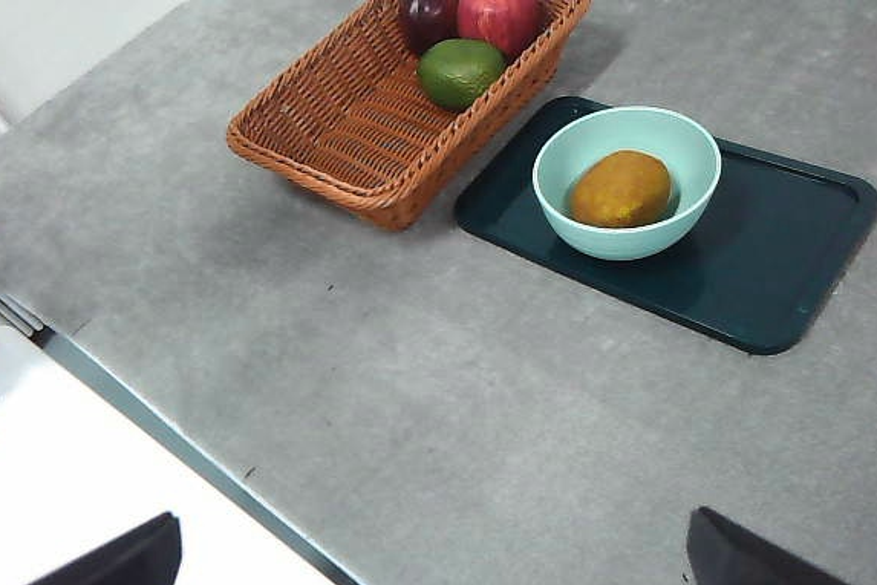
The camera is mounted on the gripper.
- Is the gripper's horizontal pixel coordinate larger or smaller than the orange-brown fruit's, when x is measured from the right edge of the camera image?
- larger
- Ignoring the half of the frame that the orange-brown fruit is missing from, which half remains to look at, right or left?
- right
